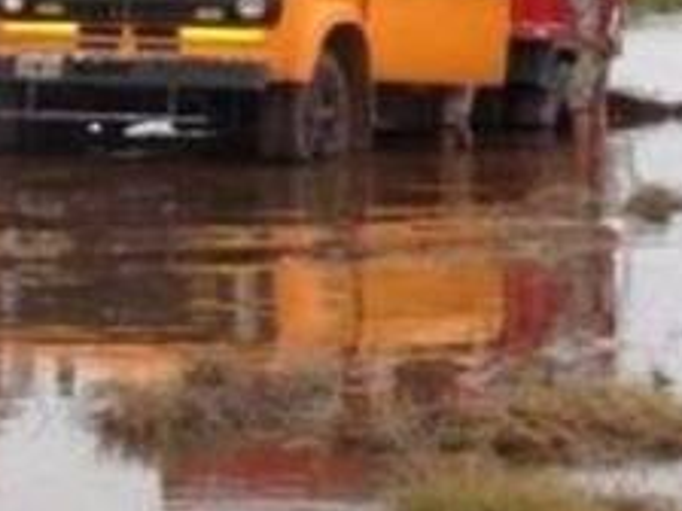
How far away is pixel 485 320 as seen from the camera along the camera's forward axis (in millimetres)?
13059

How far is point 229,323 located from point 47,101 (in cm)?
787

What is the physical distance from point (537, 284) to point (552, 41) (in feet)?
35.1

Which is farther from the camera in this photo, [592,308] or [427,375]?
[592,308]

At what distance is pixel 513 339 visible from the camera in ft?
41.2

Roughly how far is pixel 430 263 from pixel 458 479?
246 inches

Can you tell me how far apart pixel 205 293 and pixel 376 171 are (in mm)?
6789

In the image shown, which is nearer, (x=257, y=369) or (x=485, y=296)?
(x=257, y=369)

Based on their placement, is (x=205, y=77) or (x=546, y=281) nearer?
(x=546, y=281)

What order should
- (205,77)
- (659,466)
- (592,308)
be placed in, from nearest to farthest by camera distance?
(659,466), (592,308), (205,77)

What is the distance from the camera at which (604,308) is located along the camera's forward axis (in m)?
13.6

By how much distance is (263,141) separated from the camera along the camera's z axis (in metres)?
20.1

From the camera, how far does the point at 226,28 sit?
19659 mm

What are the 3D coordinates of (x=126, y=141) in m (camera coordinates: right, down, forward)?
(-1.49, -0.79, 21.97)

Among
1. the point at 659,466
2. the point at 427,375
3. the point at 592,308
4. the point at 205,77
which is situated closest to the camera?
the point at 659,466

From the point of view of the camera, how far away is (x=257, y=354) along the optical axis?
39.0ft

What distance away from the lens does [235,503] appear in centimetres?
917

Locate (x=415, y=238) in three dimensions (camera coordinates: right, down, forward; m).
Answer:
(0.38, -0.09, 16.29)

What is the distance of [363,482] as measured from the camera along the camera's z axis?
9468mm

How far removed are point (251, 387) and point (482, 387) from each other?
87 cm

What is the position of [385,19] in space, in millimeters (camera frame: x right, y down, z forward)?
(297, -1588, 21422)

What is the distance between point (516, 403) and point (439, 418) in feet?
0.85

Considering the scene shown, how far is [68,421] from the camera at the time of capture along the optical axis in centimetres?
1052
